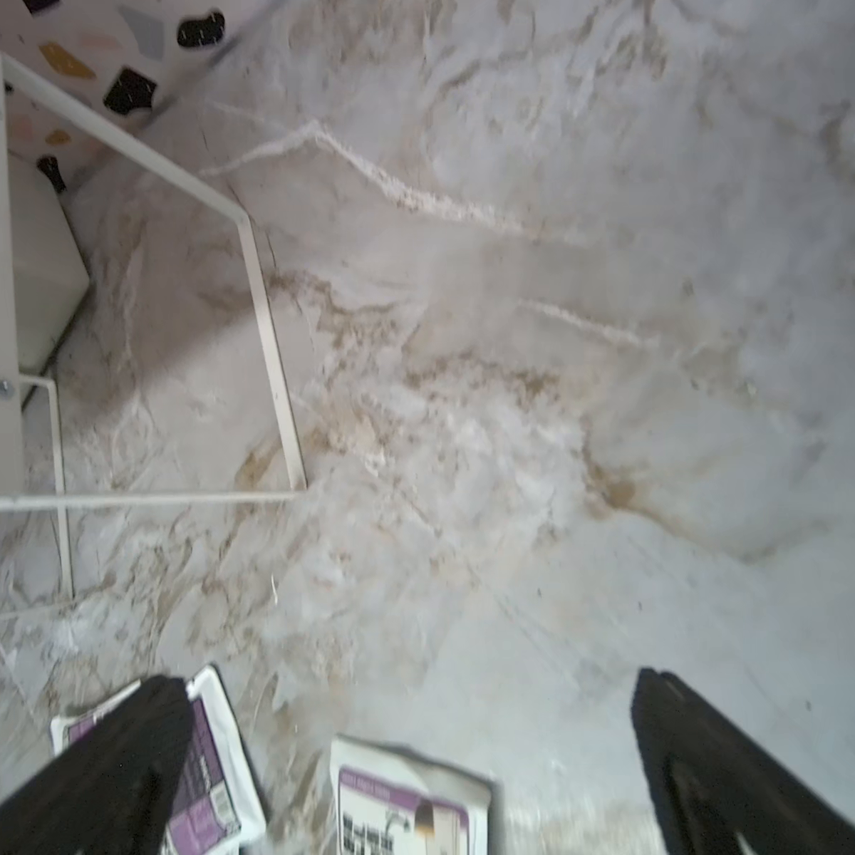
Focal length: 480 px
Could you estimate how far the purple pouch near (407, 807) is from the fingertips of the gripper? A rough figure will do.
around 197 mm
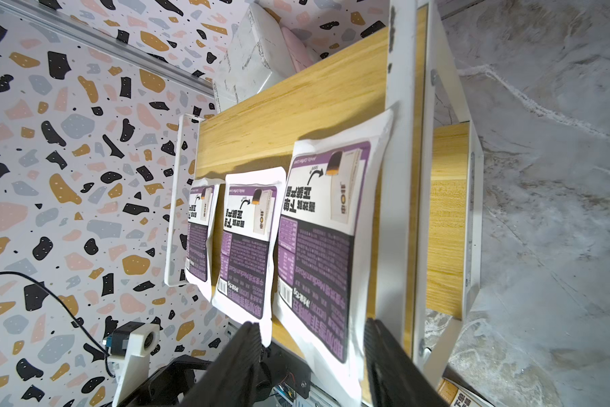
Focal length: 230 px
Could you estimate how far the end purple pouch near (320, 246) is from the fingertips of the gripper? A rough figure will do.
around 39 mm
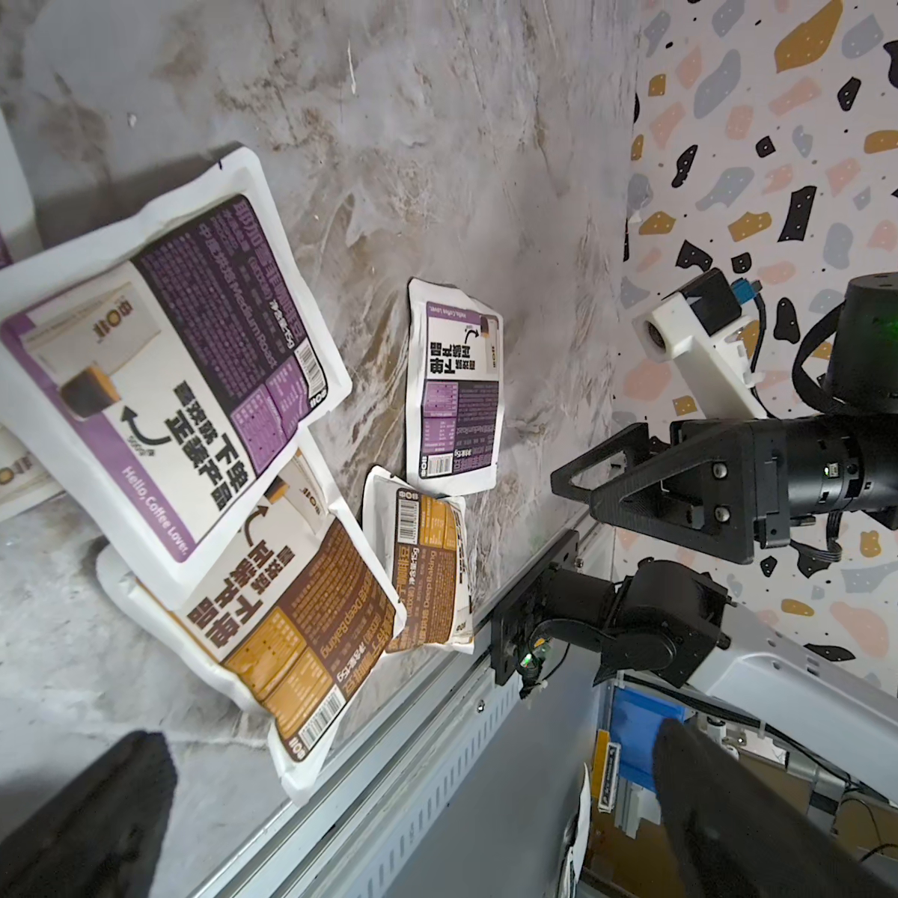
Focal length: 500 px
Could you estimate how far the purple bag near (169, 373) is from the fingertips of the gripper? A rough figure will do.
around 124 mm
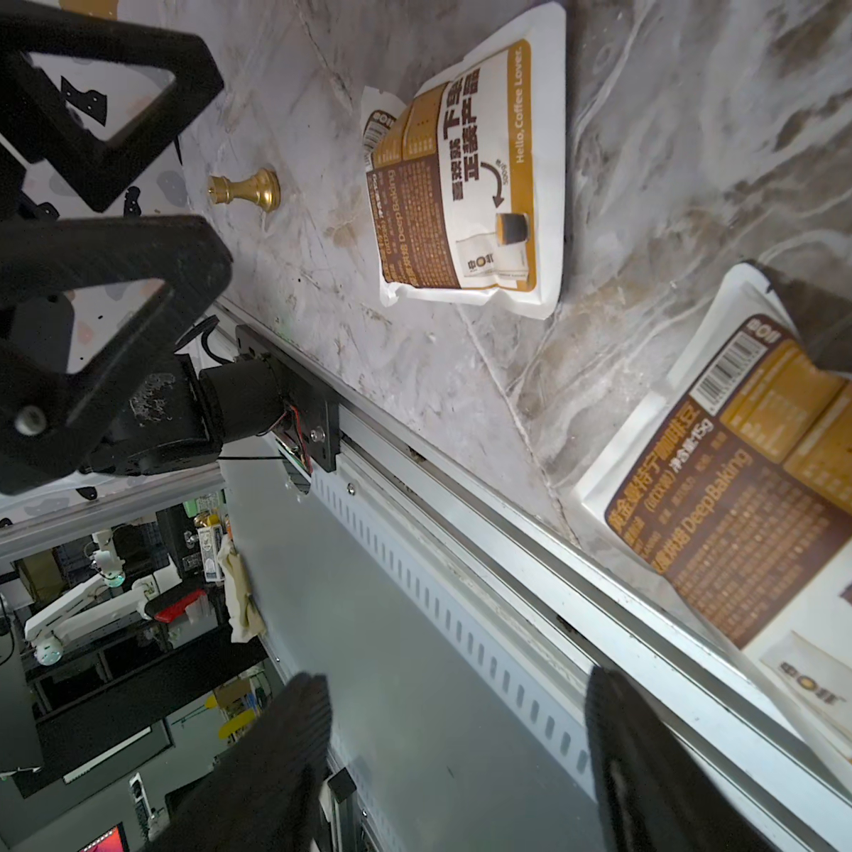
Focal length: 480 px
Could you estimate how far the gold chess pawn is from the fingertips of the gripper? A rough figure will do.
around 373 mm
